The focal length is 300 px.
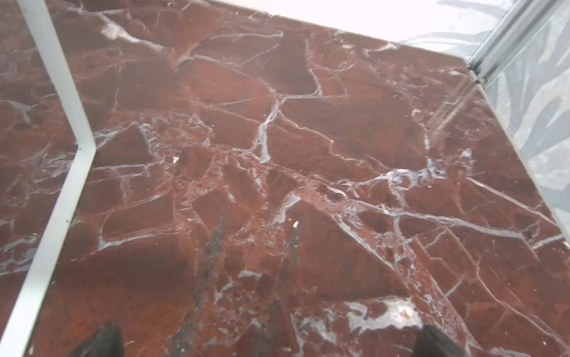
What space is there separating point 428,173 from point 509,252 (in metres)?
0.082

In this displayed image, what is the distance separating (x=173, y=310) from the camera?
6.62 inches

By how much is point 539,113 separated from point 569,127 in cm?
4.1

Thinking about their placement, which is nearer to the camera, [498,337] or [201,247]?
[201,247]

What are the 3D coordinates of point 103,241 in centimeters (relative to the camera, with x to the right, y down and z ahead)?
(-11.3, 3.7, 17.7)

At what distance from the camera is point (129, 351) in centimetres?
15.2

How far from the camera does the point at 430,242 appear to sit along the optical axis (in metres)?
0.241

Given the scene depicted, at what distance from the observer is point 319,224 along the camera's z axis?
0.224m

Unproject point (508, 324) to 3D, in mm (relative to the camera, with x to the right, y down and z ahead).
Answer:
(154, 94, 220)

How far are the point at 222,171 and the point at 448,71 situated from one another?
1.108 ft

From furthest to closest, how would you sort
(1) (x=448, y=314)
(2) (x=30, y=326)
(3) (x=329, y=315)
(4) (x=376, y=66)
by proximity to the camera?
(4) (x=376, y=66) > (1) (x=448, y=314) > (3) (x=329, y=315) > (2) (x=30, y=326)

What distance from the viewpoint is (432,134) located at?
31.8cm

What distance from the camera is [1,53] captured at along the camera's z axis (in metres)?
0.234

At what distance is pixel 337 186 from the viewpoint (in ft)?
0.813

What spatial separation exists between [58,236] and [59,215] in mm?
14

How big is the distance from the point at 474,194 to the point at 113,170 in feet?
1.004

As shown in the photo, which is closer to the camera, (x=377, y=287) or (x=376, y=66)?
(x=377, y=287)

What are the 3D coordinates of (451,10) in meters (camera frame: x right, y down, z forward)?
(0.227, -0.217, 0.420)

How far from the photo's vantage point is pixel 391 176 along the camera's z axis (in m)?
0.270

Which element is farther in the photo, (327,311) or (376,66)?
(376,66)

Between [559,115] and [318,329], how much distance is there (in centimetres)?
39.1

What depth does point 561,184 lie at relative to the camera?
0.364 metres

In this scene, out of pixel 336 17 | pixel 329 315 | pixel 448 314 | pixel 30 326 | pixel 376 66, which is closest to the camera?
pixel 30 326
